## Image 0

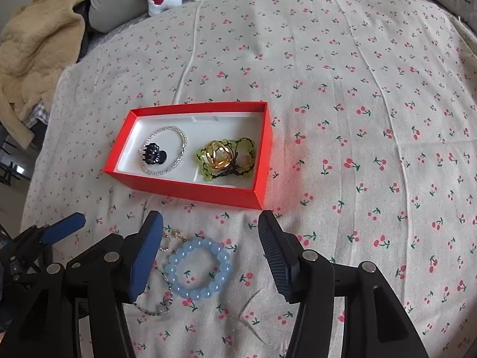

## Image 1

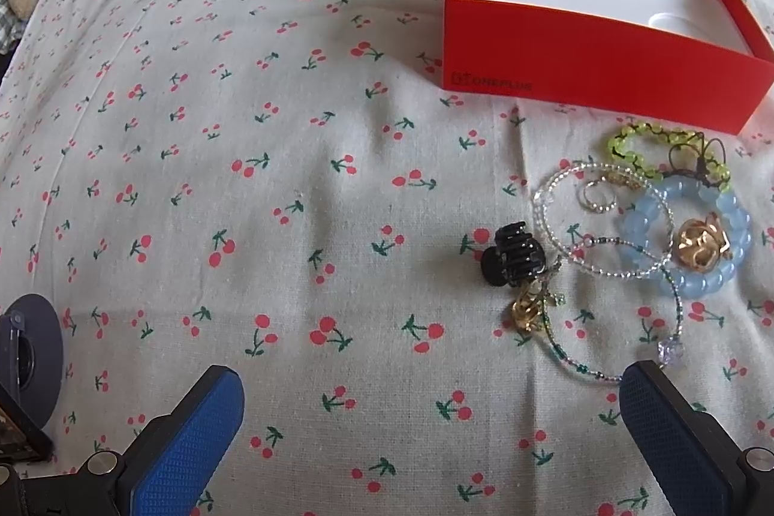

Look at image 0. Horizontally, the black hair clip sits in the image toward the left.
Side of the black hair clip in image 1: right.
